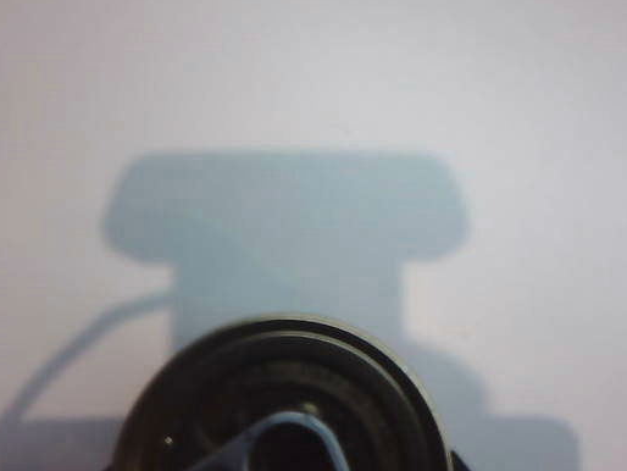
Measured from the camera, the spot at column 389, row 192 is 5.1 inches away.
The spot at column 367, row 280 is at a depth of 5.0 inches.
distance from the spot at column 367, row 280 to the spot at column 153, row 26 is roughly 3.1 inches
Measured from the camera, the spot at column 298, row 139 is 5.2 inches away.
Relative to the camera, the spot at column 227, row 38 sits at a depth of 5.4 inches.
